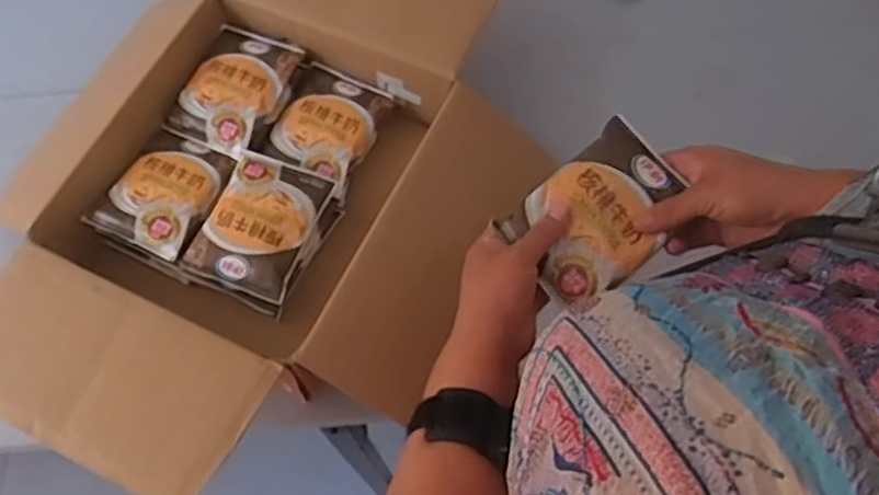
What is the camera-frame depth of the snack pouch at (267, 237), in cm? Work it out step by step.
Opposite edges: (289, 165), (228, 288)
Physical span parallel to the image plane ≈ 13.1 cm
Span in the image = √((289 − 228)² + (288 − 165)²) = 137 px
Focal length ≈ 780 px
Distance = focal length × physical span / span in the image = 780 × 13.1 / 137 = 74.6 cm
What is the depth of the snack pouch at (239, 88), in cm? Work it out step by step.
Opposite edges: (264, 35), (209, 146)
Physical span parallel to the image plane ≈ 12.7 cm
Span in the image = √((264 − 209)² + (146 − 35)²) = 124 px
Distance = focal length × physical span / span in the image = 780 × 12.7 / 124 = 79.9 cm
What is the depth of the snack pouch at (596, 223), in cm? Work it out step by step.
Opposite edges: (543, 285), (674, 169)
Physical span parallel to the image plane ≈ 12.8 cm
Span in the image = √((674 − 543)² + (285 − 169)²) = 175 px
Distance = focal length × physical span / span in the image = 780 × 12.8 / 175 = 57.1 cm
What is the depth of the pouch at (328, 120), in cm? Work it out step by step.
Opposite edges: (352, 77), (307, 168)
Physical span parallel to the image plane ≈ 10.5 cm
Span in the image = √((352 − 307)² + (168 − 77)²) = 102 px
Distance = focal length × physical span / span in the image = 780 × 10.5 / 102 = 80.3 cm
